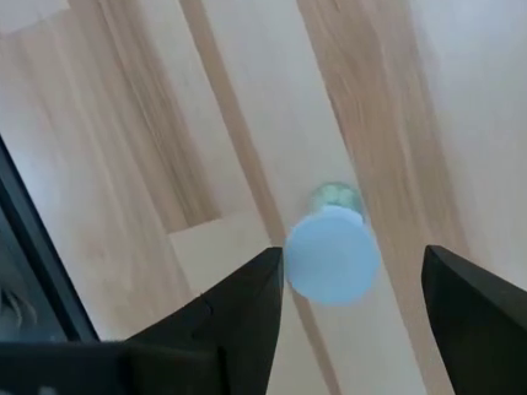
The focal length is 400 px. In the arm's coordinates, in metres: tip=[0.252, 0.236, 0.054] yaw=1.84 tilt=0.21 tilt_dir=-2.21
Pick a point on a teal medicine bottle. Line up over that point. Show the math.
Teal medicine bottle: at (331, 258)
Going straight down, the gripper lands at: (354, 263)
Error right in the image ≈ -0.007 m
Error up in the image ≈ 0.002 m
Image right, in the arm's axes = (cos(yaw), sin(yaw)) = (cos(1.84), sin(1.84)) = (-0.266, 0.964)
Image up, in the arm's axes = (-sin(yaw), cos(yaw)) = (-0.964, -0.266)
Move = error right × image right + error up × image up = -0.007 × (-0.266, 0.964) + 0.002 × (-0.964, -0.266) = (0.000, -0.007) m
New position = tip + move = (0.252, 0.236) + (0.000, -0.007) = (0.252, 0.229) m
Length of the move = √(0.000² + (-0.007)²) = 0.007 m
Already lined up (within 0.02 m)? 0.007 < 0.02, so yes
